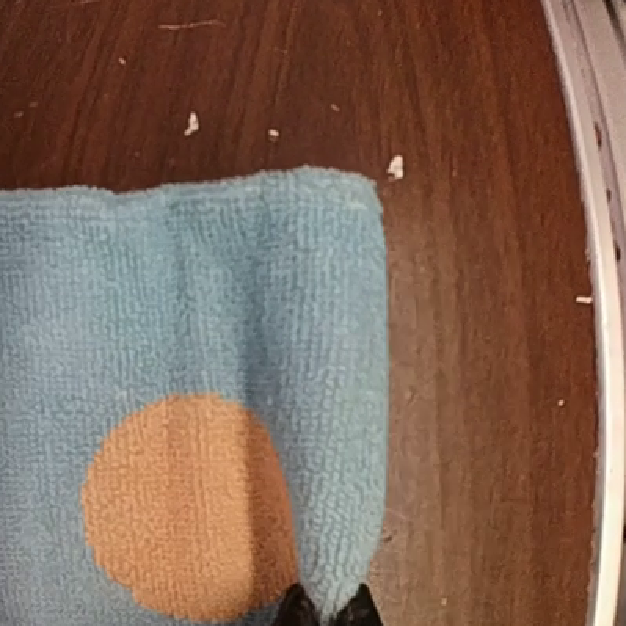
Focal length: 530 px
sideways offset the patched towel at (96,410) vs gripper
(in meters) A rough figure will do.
left by 0.04
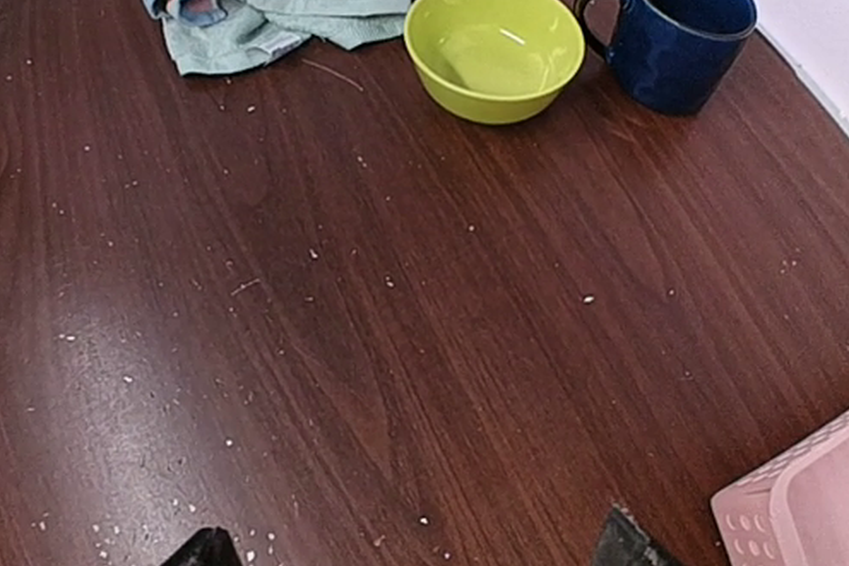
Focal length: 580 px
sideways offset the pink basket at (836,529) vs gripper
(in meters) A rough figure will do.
right by 0.25
